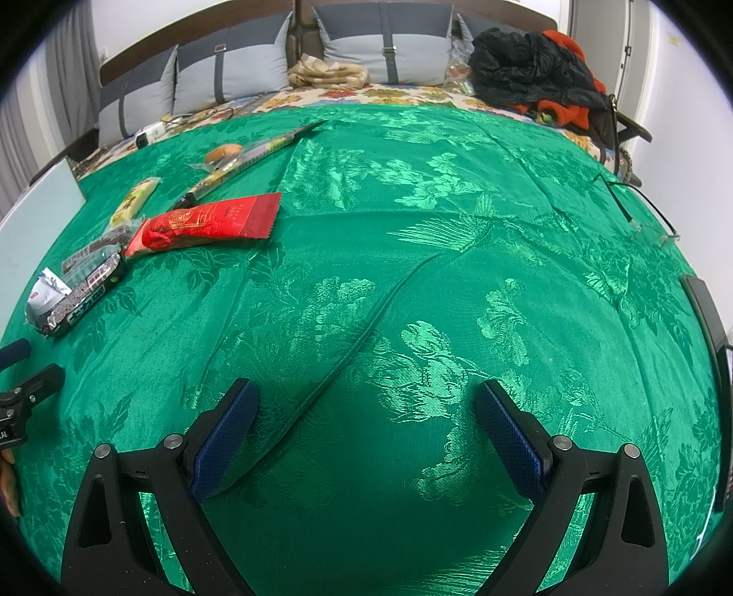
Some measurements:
Operator: the camera and the surface at (360,466) more than 0.041 m apart? Return a boolean.
Robot: true
Operator: Out of the surface at (219,115) and the surface at (467,476), which is closer in?
Robot: the surface at (467,476)
Operator: Can you tell me which is farther away, the surface at (338,291) or the surface at (364,427)?
Robot: the surface at (338,291)
Operator: Depth order question: does the surface at (363,500) come after the surface at (424,358) going away from the camera? Return a boolean.
Robot: false
